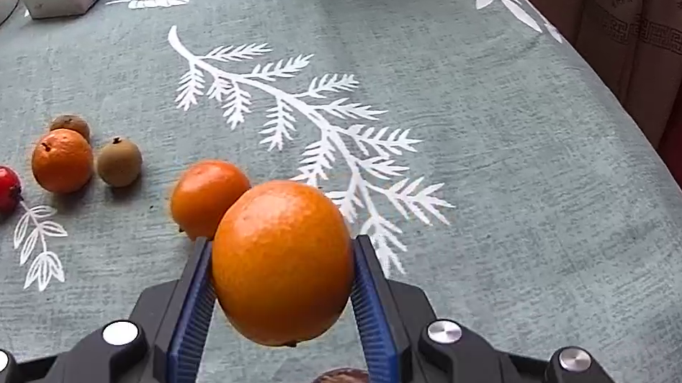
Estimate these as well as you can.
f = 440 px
[request] If you reflected this image in a mirror held along its side edge, would the reflection show the small orange near <280, 259> to the right or left of the smooth orange near <60, 158>?
[reply] Left
[request] Which way do you tap the small orange near <280, 259>, left or right in this view, to close the gap between it and the smooth orange near <60, 158>?
[reply] Left
[request] If a function returns true when its first argument is nearer the camera, does `check(the small orange near <280, 259>, the smooth orange near <60, 158>)` return true?
[reply] Yes
